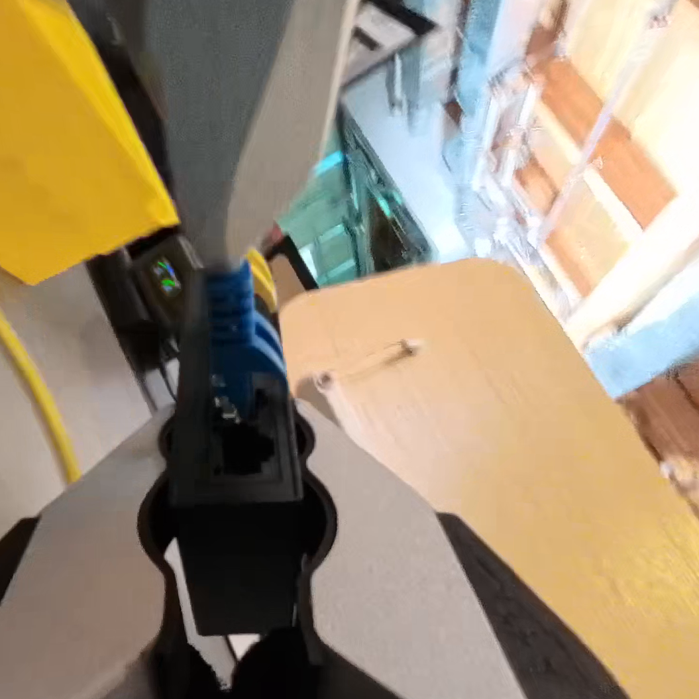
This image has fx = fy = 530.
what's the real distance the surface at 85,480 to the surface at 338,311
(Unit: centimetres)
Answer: Around 31.1 centimeters.
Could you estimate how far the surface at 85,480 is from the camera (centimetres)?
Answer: Close to 9.1 centimeters.
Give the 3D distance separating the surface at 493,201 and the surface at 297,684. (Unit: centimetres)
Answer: Just about 555.1 centimeters.
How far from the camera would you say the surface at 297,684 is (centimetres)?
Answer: The surface at 297,684 sits about 7.4 centimeters away.
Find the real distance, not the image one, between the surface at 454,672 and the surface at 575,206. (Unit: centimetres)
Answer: The distance is about 579.1 centimeters.
